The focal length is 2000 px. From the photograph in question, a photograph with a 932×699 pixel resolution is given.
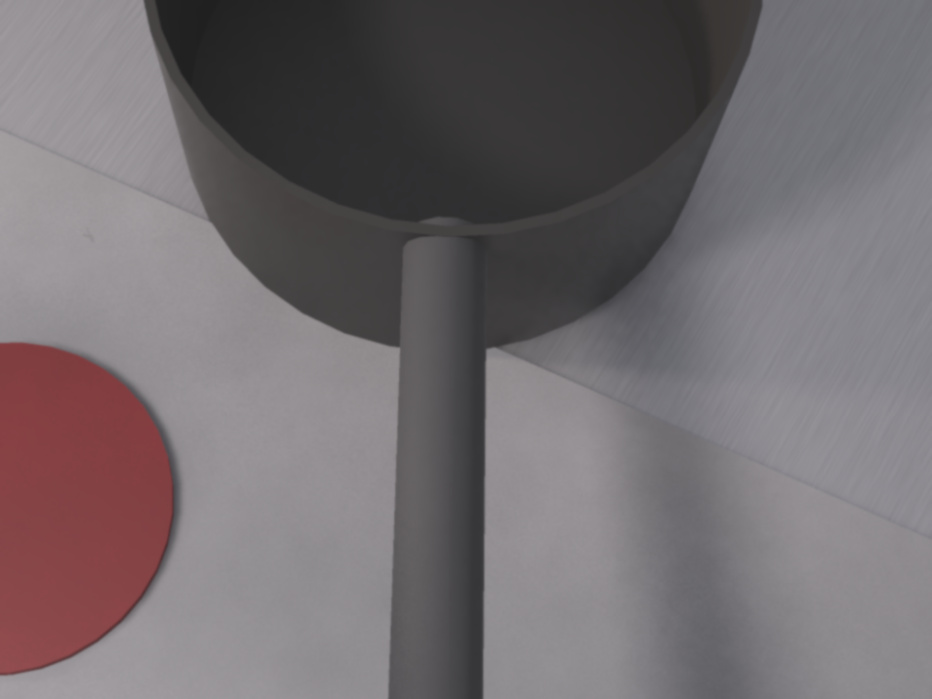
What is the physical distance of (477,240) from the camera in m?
0.519

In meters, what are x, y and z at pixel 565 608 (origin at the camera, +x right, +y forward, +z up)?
(0.029, 0.580, -0.075)

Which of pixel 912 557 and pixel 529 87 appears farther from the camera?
pixel 529 87

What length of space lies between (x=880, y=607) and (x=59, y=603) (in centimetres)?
23.7

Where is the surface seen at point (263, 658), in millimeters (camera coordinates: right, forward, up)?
(-58, 572, -88)

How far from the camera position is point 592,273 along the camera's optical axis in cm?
57.3

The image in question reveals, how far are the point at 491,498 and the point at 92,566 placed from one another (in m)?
0.117

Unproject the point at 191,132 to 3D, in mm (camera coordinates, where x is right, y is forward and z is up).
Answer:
(-75, 547, 59)

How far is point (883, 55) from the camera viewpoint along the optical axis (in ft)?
2.123

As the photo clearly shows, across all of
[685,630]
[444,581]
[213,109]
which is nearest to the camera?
[444,581]

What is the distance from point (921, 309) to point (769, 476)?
74mm

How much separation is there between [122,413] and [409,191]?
0.364 feet

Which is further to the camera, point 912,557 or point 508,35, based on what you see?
point 508,35

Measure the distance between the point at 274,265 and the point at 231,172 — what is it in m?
0.052

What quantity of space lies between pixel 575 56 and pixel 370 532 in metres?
0.167

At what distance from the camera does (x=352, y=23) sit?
2.091 ft

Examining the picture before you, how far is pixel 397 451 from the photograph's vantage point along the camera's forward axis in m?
0.494

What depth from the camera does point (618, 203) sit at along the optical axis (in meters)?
0.526

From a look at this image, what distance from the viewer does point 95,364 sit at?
1.953 ft

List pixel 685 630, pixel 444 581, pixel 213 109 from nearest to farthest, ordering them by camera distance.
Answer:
pixel 444 581 < pixel 685 630 < pixel 213 109

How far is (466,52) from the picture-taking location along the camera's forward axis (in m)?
0.635

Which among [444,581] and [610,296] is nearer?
[444,581]

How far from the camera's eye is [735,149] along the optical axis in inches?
24.95
